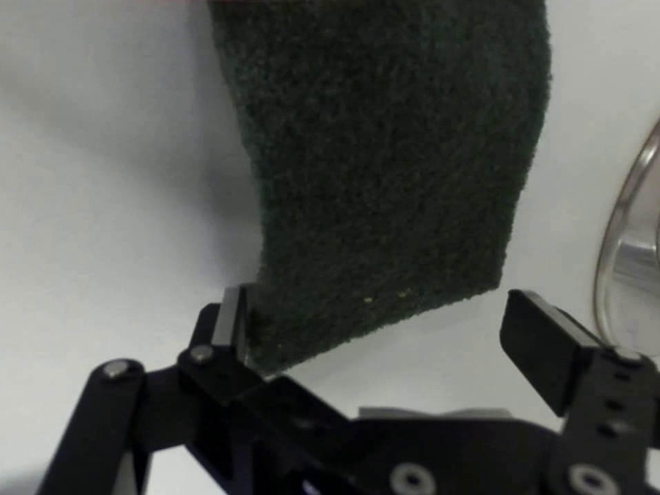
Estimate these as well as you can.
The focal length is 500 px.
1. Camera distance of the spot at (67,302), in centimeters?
14.6 cm
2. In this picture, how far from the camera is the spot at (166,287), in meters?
0.160 m
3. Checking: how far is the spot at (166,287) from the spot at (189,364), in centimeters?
5.7 cm
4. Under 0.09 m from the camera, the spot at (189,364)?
No
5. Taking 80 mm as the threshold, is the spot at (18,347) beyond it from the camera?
Yes
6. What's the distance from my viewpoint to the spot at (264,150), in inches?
5.8 in
